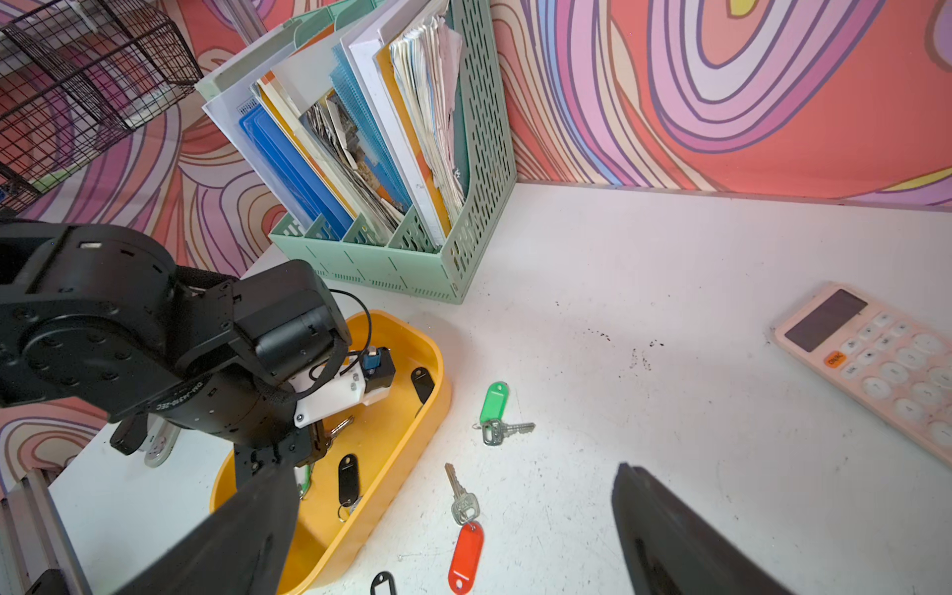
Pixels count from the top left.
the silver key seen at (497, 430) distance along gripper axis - 19 centimetres
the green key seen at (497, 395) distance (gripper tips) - 28 centimetres
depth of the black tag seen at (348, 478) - 36 centimetres
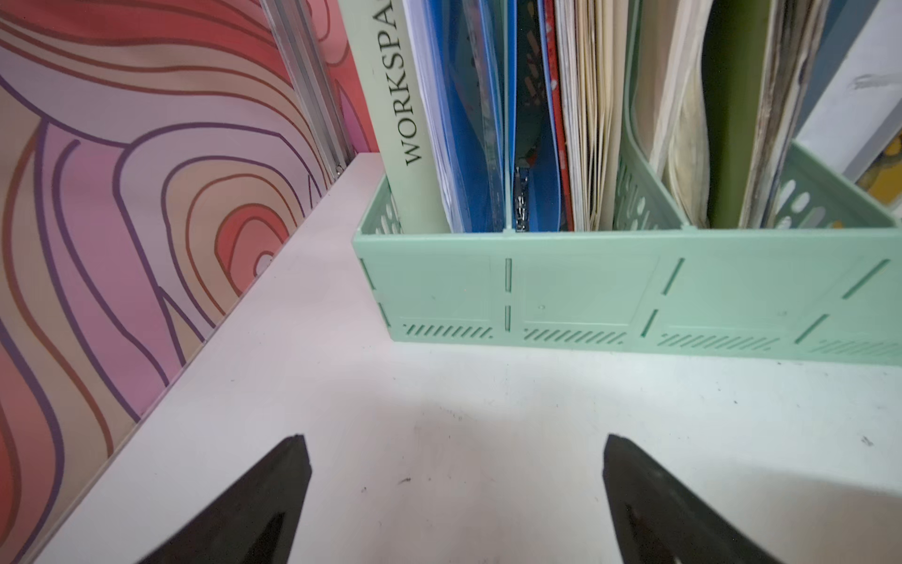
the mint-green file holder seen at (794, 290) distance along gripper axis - 7 centimetres
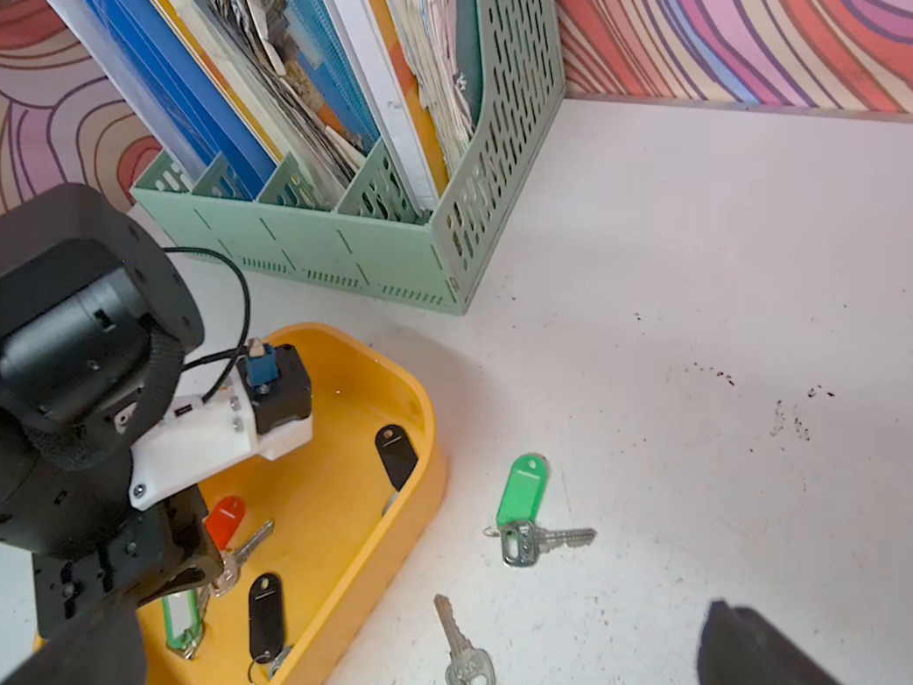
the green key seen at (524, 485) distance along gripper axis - 21 centimetres
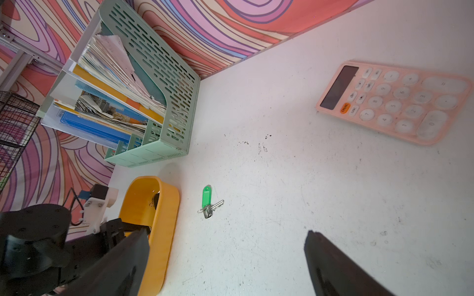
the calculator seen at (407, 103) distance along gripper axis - 15 centimetres
